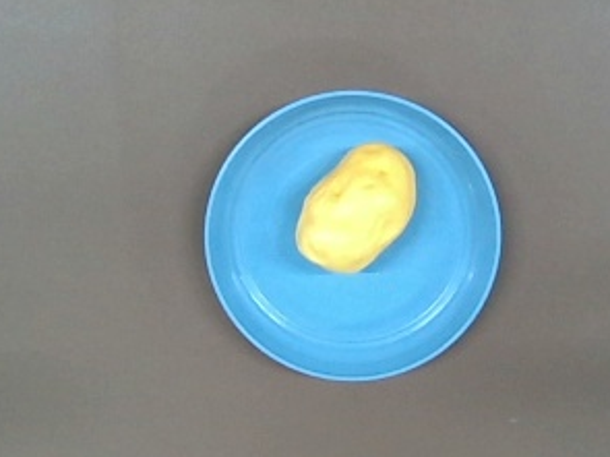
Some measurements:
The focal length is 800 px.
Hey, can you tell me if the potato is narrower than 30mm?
Nope
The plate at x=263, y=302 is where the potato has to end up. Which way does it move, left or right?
Left
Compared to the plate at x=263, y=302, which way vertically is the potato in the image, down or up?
Up
